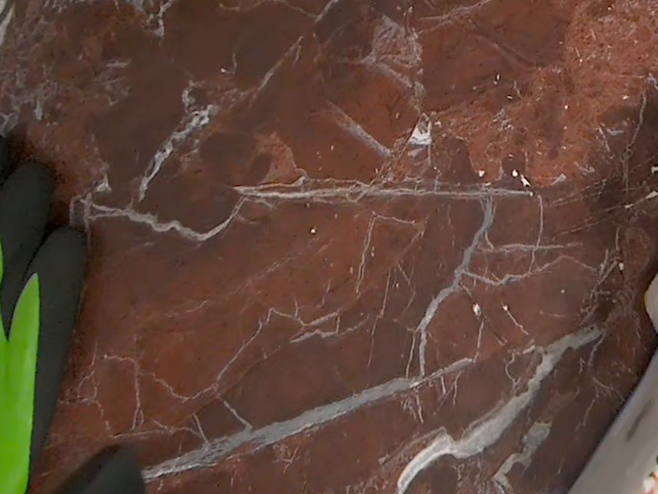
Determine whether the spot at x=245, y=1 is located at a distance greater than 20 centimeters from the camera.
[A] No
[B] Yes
B
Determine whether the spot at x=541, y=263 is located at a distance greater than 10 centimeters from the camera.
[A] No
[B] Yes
B
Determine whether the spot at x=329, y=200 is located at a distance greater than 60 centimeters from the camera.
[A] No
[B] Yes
A
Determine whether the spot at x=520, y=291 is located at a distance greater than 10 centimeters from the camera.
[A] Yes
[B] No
A
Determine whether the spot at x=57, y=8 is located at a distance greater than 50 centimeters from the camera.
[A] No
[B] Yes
A
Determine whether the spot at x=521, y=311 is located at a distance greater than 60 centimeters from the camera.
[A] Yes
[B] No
B
